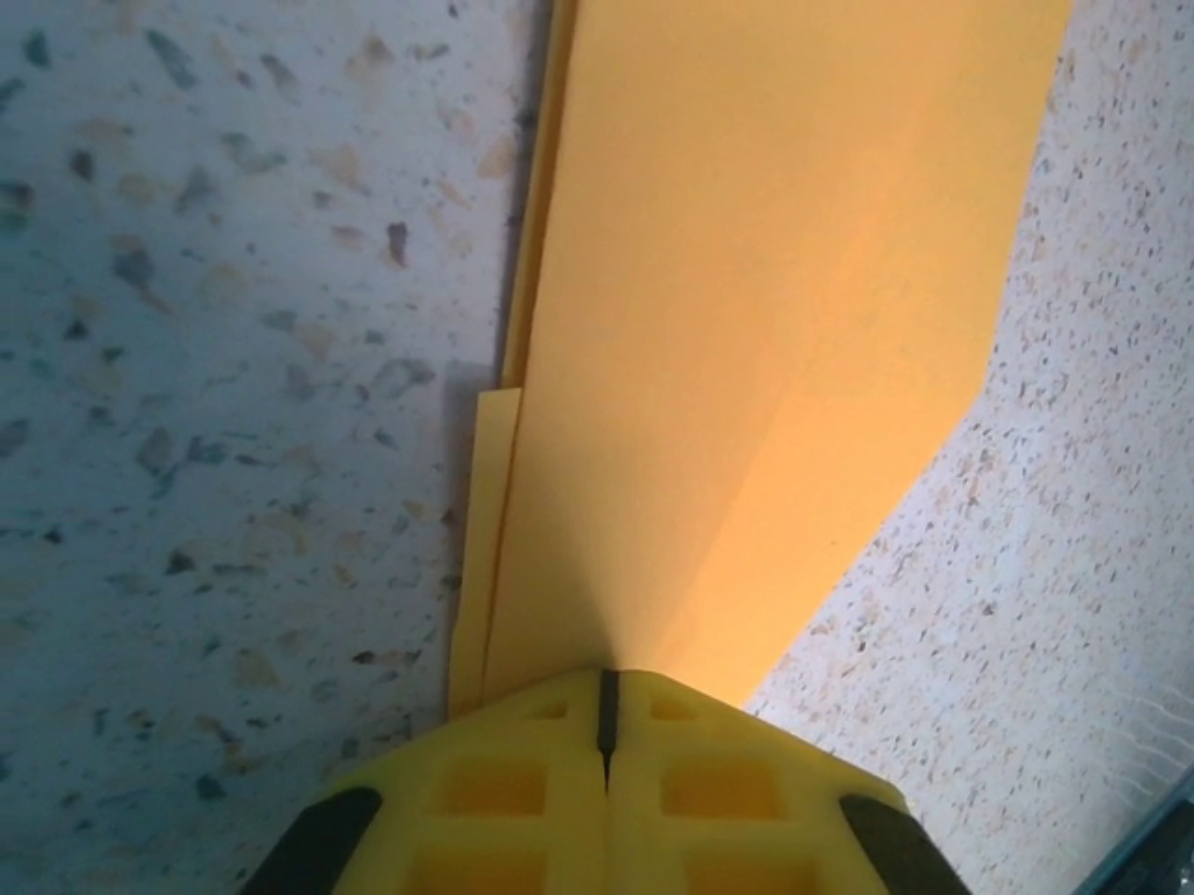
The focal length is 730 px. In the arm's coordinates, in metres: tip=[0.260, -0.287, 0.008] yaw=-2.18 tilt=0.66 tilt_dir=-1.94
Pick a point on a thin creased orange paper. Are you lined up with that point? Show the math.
Thin creased orange paper: pixel (780, 204)
Going straight down, the gripper lands at: (597, 704)
Gap right in the image ≈ 0.026 m
Gap up in the image ≈ 0.062 m
Image right, in the arm's axes = (cos(yaw), sin(yaw)) = (cos(-2.18), sin(-2.18)) = (-0.572, -0.820)
Image up, in the arm's axes = (-sin(yaw), cos(yaw)) = (0.820, -0.572)
Move = gap right × image right + gap up × image up = 0.026 × (-0.572, -0.820) + 0.062 × (0.820, -0.572) = (0.036, -0.057) m
Goal = tip + move = (0.260, -0.287) + (0.036, -0.057) = (0.296, -0.344) m
Distance to move = √(0.036² + (-0.057)²) = 0.067 m
Lined up (within 0.02 m)? 0.067 ≥ 0.02, so no
